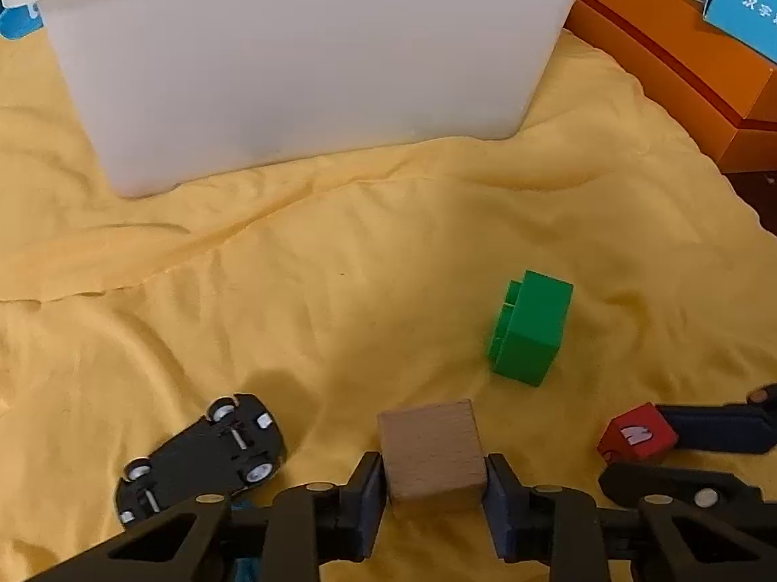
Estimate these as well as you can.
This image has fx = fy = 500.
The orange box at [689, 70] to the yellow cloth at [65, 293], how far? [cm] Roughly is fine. 40 centimeters
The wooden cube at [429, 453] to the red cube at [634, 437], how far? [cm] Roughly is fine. 7 centimeters
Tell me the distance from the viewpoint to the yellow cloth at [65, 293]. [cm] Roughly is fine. 17 centimeters
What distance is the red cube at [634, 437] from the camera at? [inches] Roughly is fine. 6 inches
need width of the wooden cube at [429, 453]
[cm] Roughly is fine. 3 centimeters
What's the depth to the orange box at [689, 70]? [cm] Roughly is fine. 29 centimeters
